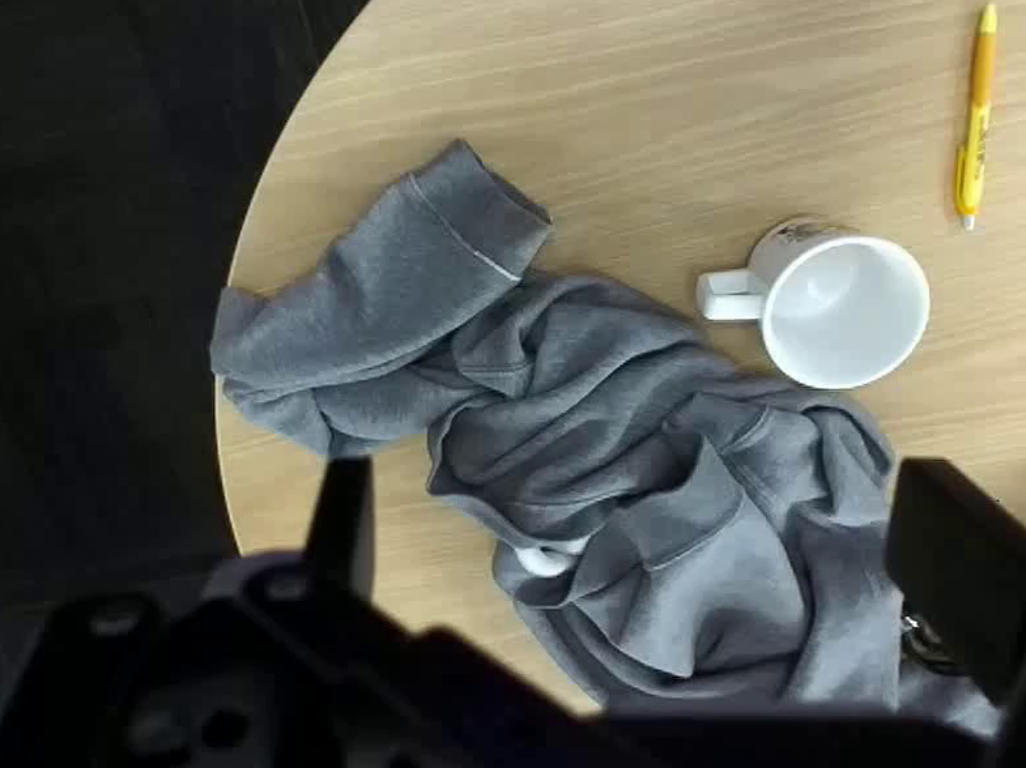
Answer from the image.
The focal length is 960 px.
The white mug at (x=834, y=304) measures 11.3 cm across.
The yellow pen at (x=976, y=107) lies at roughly 59.0 cm from the camera.
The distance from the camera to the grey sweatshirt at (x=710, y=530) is 61.9 cm.
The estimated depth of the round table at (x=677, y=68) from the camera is 59.3 cm.
